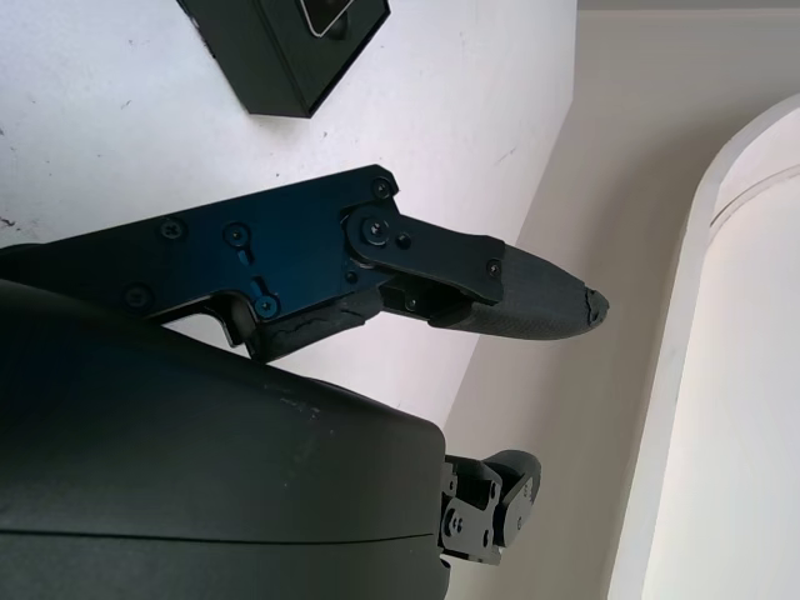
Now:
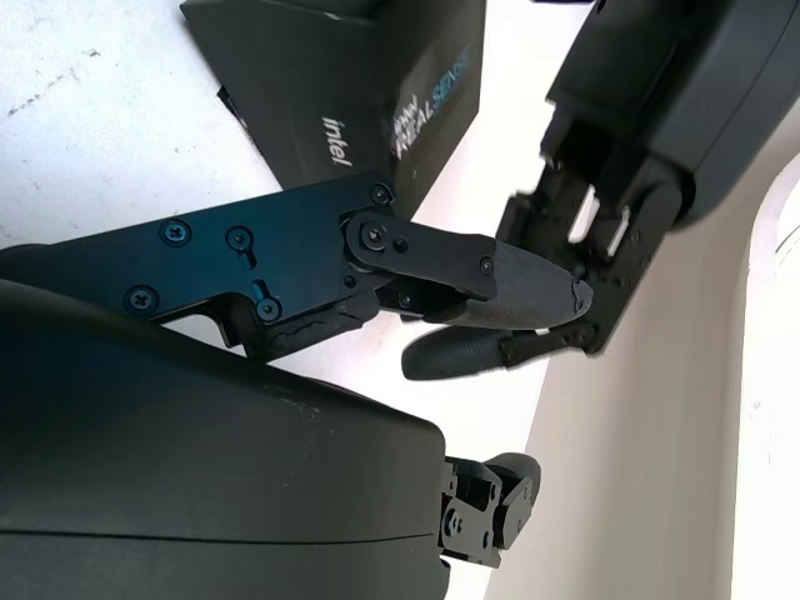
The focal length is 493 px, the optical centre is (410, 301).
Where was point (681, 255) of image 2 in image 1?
[629, 219]
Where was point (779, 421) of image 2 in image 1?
[694, 376]
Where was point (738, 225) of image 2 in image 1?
[684, 195]
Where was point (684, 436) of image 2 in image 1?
[611, 385]
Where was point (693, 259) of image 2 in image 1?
[639, 223]
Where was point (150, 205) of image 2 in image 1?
[103, 92]
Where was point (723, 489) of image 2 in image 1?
[637, 431]
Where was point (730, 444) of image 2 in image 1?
[648, 392]
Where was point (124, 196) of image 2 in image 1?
[77, 79]
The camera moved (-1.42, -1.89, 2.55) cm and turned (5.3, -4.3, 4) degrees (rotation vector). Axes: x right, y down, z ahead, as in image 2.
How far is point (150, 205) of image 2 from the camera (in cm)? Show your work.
Same point in image 1: (103, 92)
Lens distortion: small
Without the rotation = (103, 92) rotated by (-5.3, 4.3, -4) degrees = (150, 170)
Disparity in y = 170 - 205 = -35 px
Pixels from centre = 170 - 301 = -131 px
Depth = (focal length × move down - pixels from centre × move ahead) / disparity = (493 × (-1.89) - (-131) × 2.55) / (-35) = (-931.77 - (-334.05)) / (-35) = -597.72 / (-35) = 17.1 cm
